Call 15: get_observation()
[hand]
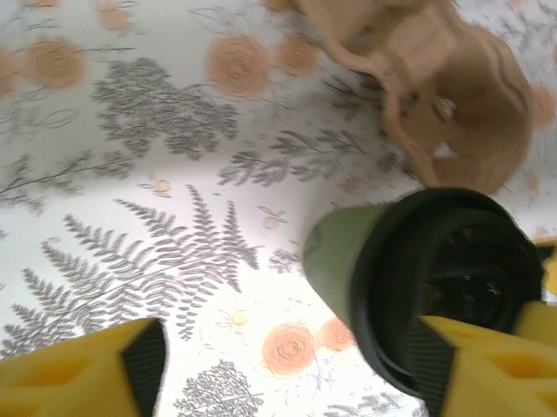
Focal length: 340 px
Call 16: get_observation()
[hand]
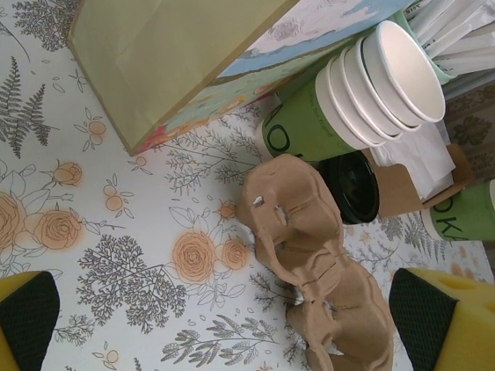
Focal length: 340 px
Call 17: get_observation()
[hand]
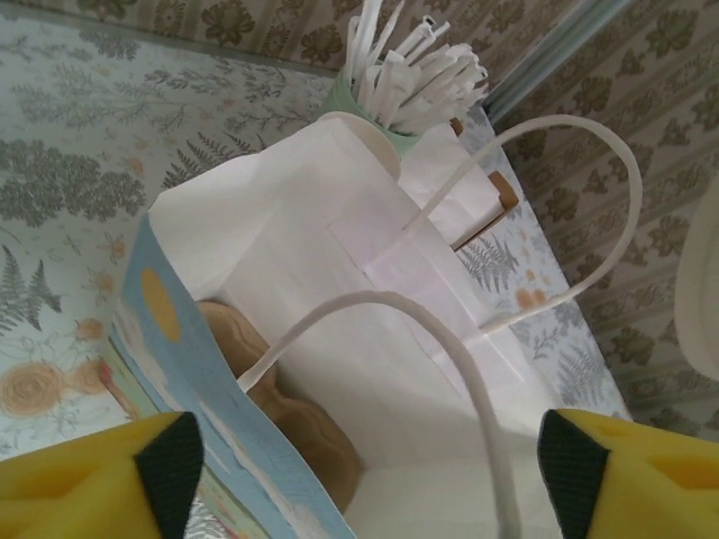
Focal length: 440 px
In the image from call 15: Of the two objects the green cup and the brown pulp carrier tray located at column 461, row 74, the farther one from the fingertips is the brown pulp carrier tray.
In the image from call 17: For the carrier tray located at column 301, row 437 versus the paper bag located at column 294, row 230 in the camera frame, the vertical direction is down.
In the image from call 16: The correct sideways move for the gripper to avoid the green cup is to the left.
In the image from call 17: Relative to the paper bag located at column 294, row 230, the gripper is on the right.
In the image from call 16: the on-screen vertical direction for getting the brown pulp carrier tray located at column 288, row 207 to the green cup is up
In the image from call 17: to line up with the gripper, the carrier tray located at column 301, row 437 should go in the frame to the right.
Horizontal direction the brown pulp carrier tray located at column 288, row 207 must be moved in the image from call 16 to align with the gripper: left.
